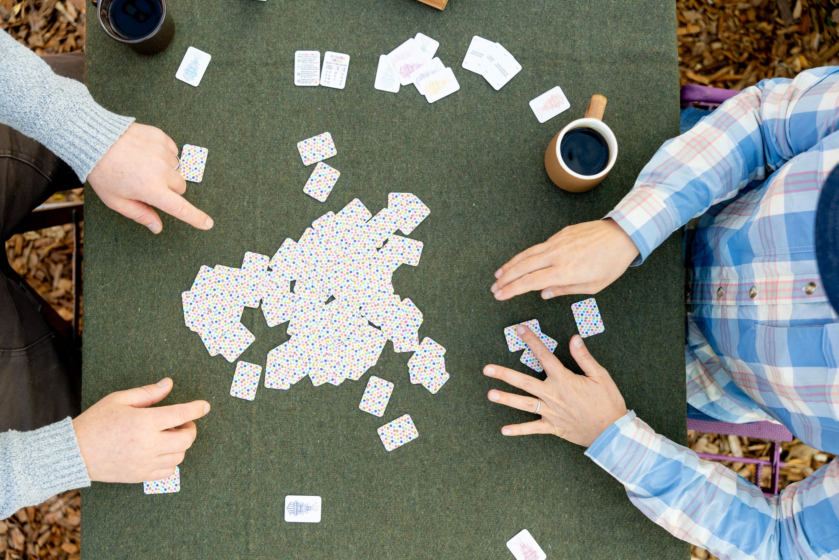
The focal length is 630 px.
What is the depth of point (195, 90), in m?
0.827
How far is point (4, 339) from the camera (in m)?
0.848
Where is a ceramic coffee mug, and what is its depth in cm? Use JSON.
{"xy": [556, 156], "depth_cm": 77.0}
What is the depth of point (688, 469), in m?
0.777
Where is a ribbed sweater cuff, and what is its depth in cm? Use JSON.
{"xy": [89, 135], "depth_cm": 74.6}
